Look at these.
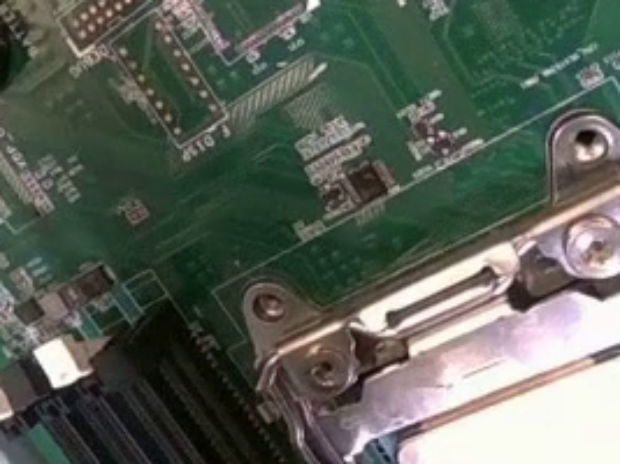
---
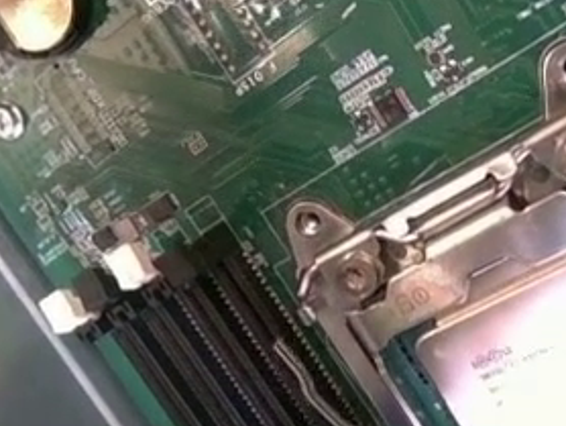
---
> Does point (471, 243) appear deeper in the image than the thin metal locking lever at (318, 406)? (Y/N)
N
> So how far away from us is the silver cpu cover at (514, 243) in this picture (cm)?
13.8 cm
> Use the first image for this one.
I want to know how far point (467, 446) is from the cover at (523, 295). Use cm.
2.6 cm
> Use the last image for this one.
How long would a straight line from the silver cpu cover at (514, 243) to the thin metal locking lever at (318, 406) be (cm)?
5.7 cm
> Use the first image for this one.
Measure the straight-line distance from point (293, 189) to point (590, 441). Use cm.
5.9 cm
